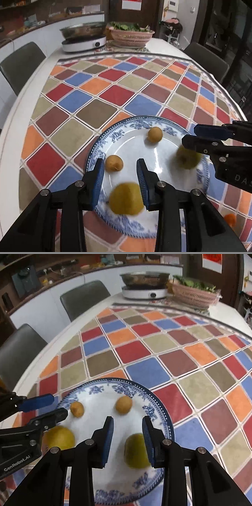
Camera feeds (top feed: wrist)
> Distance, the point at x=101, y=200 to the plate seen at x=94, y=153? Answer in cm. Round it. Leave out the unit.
8
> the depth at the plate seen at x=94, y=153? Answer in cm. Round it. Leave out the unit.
19
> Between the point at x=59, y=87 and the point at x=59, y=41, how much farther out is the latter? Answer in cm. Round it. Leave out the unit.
87
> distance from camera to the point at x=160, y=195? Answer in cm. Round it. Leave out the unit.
7
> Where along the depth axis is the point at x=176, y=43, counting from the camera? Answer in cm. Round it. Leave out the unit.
147
